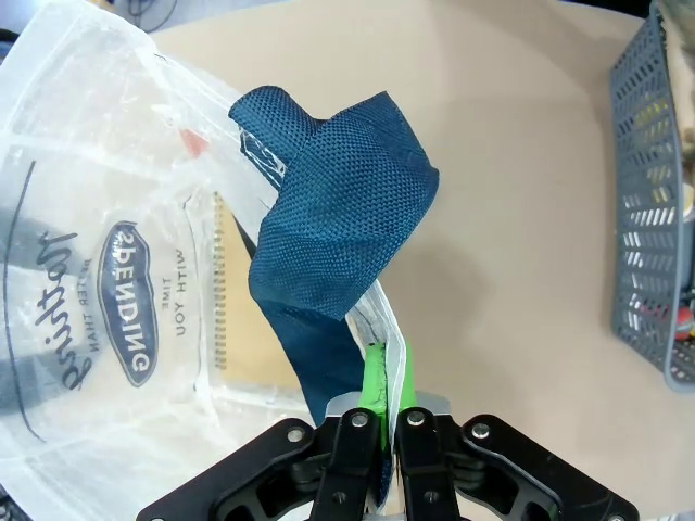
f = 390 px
The camera's distance to the surface at (605, 242) comes out to 31.5 cm.
The depth of the surface at (498, 386) is 33.9 cm.
From the look of it, the surface at (487, 369) is 34.0 cm from the camera.
The distance between the lens and the surface at (441, 150) is 34.3 cm.
